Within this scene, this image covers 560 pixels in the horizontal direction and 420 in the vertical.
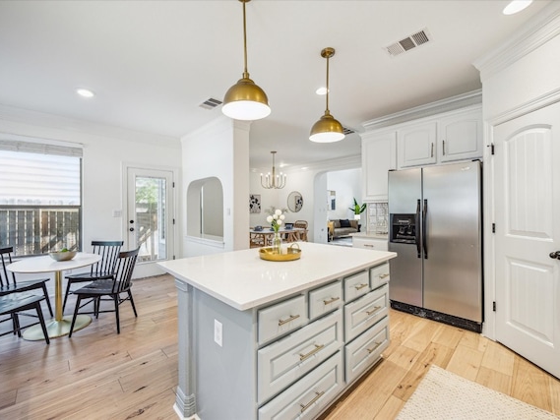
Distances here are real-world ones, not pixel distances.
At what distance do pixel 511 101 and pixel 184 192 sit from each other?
4804 mm

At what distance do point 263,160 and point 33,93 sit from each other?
5098 millimetres

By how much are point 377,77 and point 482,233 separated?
6.26ft

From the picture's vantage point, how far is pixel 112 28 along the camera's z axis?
1988mm

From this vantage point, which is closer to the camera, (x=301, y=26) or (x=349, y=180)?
(x=301, y=26)

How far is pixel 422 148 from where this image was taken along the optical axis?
3391mm

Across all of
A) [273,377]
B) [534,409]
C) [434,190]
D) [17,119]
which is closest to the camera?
[273,377]

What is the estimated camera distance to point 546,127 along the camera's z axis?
1986 mm

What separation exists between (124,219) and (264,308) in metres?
4.17

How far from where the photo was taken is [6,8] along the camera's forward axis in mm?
1773

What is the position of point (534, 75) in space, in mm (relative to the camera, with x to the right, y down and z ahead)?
(1979, -1048, 2053)

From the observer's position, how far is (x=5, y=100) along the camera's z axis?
3268 millimetres

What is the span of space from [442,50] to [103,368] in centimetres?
391

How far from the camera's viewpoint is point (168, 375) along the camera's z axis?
201 centimetres

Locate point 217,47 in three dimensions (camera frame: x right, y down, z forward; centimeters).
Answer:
(-53, -139, 224)

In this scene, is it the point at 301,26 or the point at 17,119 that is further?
the point at 17,119

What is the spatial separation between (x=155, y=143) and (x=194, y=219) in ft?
5.26

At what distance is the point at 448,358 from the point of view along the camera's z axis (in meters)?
2.22

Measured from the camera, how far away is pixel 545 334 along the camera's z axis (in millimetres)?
2021

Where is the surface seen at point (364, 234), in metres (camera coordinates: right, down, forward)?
(1.22, 0.36, 3.80)

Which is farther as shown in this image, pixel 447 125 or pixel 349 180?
pixel 349 180

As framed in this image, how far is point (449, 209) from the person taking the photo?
2.80 m

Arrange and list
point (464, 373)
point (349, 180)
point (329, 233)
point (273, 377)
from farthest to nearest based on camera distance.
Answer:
point (349, 180)
point (329, 233)
point (464, 373)
point (273, 377)
